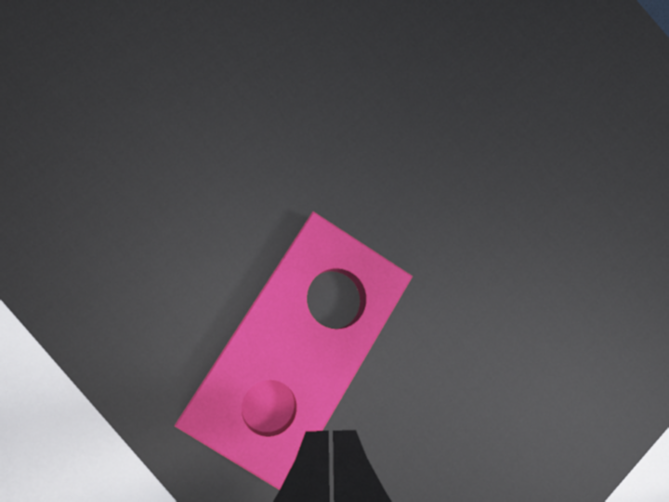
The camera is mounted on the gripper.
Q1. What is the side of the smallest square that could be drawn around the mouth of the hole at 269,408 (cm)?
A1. 1.6

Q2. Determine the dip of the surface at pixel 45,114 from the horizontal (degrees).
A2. 0

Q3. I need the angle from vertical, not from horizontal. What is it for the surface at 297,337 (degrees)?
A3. 90

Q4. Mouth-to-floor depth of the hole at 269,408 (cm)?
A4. 0.8

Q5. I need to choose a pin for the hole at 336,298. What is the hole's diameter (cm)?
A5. 1.8

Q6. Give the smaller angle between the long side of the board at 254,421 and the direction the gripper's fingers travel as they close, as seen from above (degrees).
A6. 57

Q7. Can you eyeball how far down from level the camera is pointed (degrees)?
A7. 77

